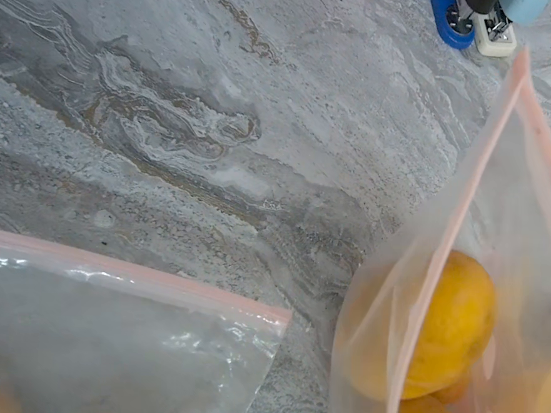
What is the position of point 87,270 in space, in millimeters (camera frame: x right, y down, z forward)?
(-99, 35, 269)

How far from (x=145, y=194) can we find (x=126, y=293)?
0.185ft

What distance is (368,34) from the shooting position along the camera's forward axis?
1.128 feet

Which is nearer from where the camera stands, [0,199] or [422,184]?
[0,199]

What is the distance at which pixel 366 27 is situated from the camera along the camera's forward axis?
1.134 feet

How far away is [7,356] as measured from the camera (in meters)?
0.25

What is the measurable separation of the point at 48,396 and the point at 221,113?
0.18m

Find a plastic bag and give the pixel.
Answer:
[73,303]

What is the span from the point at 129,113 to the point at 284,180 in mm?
99

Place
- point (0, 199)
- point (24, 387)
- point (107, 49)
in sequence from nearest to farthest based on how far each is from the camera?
1. point (24, 387)
2. point (0, 199)
3. point (107, 49)

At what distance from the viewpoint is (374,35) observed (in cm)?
34.5

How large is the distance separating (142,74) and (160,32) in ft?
0.11

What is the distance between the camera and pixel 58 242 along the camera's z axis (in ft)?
0.89

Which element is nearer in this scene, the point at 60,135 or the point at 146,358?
the point at 146,358

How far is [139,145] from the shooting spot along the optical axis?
0.962ft

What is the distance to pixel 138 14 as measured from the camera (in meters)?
0.32

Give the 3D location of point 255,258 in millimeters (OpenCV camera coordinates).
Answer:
(-10, 32, 281)

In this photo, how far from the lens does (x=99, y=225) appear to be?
277mm
